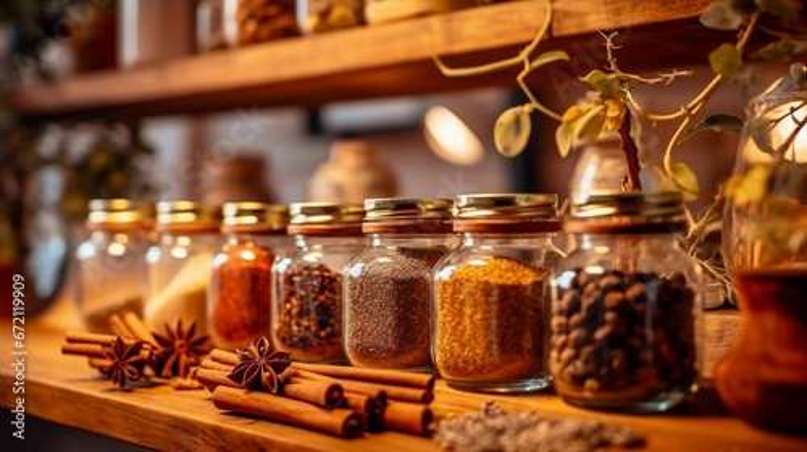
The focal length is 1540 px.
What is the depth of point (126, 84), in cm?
110.7
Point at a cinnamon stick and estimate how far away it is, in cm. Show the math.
Position in the image: (289, 412)
Endpoints: (213, 394), (365, 428)
Span in pixels = sqrt((365 - 213)^2 + (428 - 394)^2) = 156 px
Real span ≈ 6.9 cm
Distance from the camera = focal length * real span / span in pixels = 1540 * 6.9 / 156 = 68.1 cm
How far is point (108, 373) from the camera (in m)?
0.804
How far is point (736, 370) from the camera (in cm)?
63.6
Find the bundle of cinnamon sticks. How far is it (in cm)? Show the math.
Position in the image: (326, 396)
Endpoints: (197, 380), (428, 407)
Span in pixels = sqrt((428 - 197)^2 + (407 - 380)^2) = 233 px
Real span ≈ 10.4 cm
Distance from the camera = focal length * real span / span in pixels = 1540 * 10.4 / 233 = 68.7 cm
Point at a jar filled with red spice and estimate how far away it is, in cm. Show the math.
Position in the image: (315, 280)
Endpoints: (301, 360), (330, 202)
Span in pixels = sqrt((330 - 301)^2 + (360 - 202)^2) = 161 px
Real span ≈ 8.5 cm
Distance from the camera = focal length * real span / span in pixels = 1540 * 8.5 / 161 = 81.3 cm
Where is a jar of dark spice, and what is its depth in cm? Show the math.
Position in the image: (627, 305)
Endpoints: (623, 409), (628, 192)
Span in pixels = sqrt((628 - 623)^2 + (409 - 192)^2) = 217 px
Real span ≈ 9.4 cm
Distance from the camera = focal length * real span / span in pixels = 1540 * 9.4 / 217 = 66.7 cm
